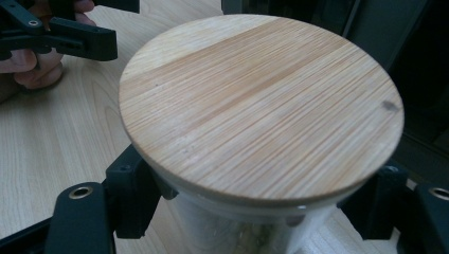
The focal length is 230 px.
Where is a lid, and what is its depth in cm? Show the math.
Pixel: (258, 105)
Edges: (120, 109), (402, 109)
Size in pixels = 402 - 120 = 282 px
Physical size ≈ 7.3 cm
Distance = focal length × physical size / size in pixels = 230 × 7.3 / 282 = 6.0 cm
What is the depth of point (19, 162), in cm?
20.4
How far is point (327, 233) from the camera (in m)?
0.143
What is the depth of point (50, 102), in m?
0.260
